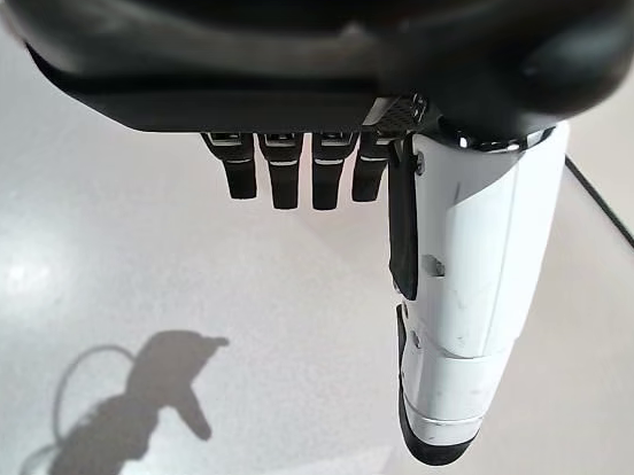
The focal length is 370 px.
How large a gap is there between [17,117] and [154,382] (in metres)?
0.54

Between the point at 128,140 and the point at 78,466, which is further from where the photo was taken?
the point at 128,140

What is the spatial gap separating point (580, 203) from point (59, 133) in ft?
5.07

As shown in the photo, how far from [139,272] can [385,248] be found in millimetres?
509

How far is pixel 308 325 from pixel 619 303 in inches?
40.84

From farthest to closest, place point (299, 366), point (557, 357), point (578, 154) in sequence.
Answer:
point (578, 154) > point (557, 357) > point (299, 366)

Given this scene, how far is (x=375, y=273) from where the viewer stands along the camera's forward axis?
2.638ft

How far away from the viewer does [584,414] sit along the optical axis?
87.8 cm

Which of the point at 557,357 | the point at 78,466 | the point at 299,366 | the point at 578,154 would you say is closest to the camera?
the point at 78,466

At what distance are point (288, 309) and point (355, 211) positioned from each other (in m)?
0.30

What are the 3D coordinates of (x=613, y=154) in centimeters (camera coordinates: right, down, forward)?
(106.9, -30.0, 135.1)

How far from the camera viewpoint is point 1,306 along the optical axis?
0.51m

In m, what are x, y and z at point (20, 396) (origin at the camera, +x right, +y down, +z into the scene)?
(-0.383, 0.205, 0.474)

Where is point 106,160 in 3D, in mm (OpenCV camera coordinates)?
(-393, -145, 683)

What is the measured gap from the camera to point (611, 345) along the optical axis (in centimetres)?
103.3

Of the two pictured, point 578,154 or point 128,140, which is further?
point 578,154

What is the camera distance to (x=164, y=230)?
662 millimetres

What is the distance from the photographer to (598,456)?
0.84 m

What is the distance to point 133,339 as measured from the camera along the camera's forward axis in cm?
55.8

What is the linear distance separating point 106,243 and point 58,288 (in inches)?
3.80

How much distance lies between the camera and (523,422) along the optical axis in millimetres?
799

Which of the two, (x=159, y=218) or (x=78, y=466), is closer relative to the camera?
(x=78, y=466)

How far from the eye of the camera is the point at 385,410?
67.0 centimetres
